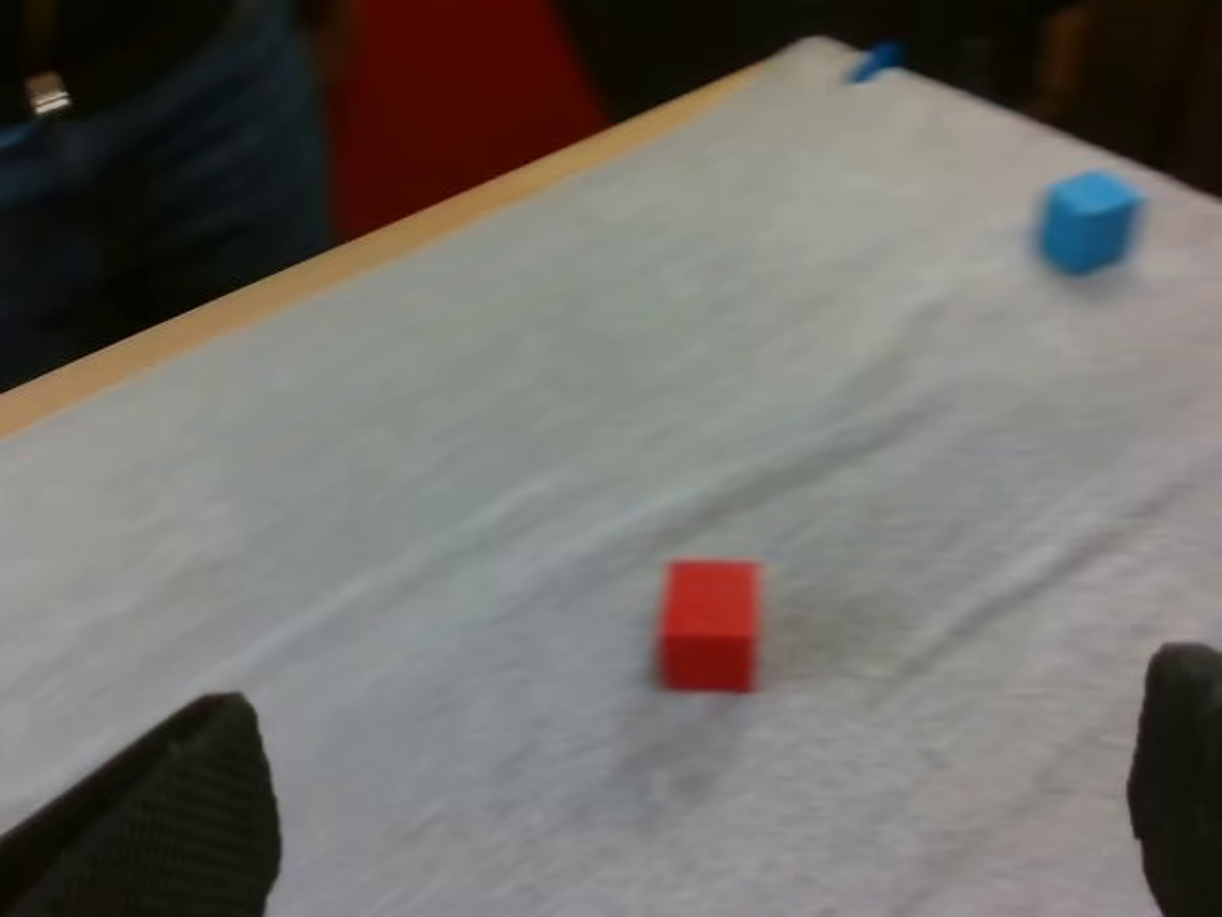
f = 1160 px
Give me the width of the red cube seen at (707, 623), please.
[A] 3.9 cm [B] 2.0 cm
A
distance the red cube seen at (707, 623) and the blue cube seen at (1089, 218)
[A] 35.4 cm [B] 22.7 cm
A
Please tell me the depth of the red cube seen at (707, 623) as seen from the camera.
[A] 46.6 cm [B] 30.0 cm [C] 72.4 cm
A
